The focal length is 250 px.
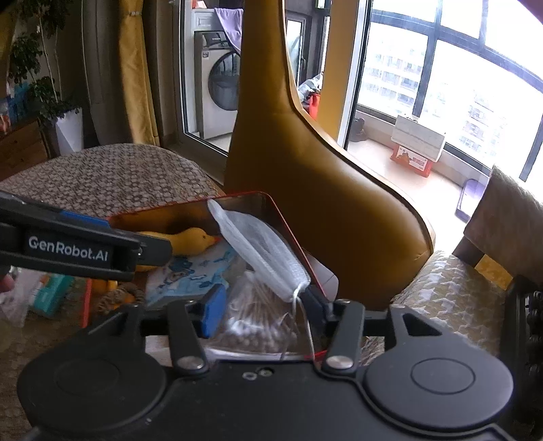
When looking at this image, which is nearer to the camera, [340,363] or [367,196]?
[340,363]

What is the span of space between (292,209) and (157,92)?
131.4cm

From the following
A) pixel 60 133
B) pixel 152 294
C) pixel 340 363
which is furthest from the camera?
pixel 60 133

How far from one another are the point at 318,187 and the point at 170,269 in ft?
1.268

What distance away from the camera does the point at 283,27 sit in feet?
1.573

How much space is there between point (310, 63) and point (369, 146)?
106.4cm

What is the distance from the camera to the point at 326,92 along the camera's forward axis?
0.692 meters

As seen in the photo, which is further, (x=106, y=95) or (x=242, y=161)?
(x=106, y=95)

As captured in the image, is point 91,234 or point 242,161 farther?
point 242,161

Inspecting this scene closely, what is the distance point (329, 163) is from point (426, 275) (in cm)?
31.8

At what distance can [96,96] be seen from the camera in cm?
122.6

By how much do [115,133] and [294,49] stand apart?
1721mm

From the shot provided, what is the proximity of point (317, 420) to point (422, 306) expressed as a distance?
0.349 metres

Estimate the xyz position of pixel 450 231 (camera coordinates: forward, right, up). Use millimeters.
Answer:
(1223, 1097, 2)

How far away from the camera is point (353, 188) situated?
1.644 ft

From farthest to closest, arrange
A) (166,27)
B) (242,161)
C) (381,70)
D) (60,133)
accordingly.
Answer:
(381,70)
(60,133)
(166,27)
(242,161)

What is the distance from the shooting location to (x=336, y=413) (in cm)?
4.1

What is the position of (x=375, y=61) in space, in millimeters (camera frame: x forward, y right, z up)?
(1694, 949, 1493)

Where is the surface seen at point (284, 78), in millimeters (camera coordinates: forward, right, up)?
(559, 43, 391)

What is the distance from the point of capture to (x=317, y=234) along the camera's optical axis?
56.7cm

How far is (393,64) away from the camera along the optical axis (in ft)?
5.277

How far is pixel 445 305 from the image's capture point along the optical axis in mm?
296

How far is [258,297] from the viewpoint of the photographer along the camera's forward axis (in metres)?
0.181
